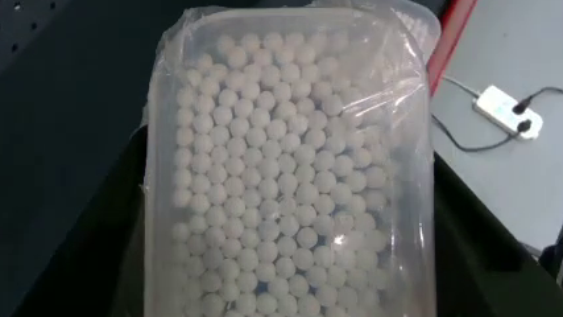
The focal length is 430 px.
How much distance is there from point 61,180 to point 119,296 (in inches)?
10.56

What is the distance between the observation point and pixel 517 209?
124.4 cm

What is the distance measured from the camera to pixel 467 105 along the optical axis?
4.483 feet

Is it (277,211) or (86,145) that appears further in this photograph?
(86,145)

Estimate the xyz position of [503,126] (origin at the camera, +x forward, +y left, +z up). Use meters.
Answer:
(1.329, -0.647, 0.095)

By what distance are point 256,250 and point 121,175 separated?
0.128 feet

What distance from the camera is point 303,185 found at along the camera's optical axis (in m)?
0.11

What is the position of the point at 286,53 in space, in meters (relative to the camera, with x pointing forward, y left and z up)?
(0.111, -0.001, 0.027)

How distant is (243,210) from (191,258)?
1.7 centimetres

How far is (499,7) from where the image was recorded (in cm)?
150.6

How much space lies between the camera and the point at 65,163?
317mm

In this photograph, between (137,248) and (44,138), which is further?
(44,138)

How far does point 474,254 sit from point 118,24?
1.173ft

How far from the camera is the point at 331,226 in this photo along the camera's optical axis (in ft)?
0.34

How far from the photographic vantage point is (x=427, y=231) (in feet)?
0.34

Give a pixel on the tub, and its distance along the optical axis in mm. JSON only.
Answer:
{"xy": [293, 188], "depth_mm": 106}

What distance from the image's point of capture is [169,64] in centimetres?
11.0
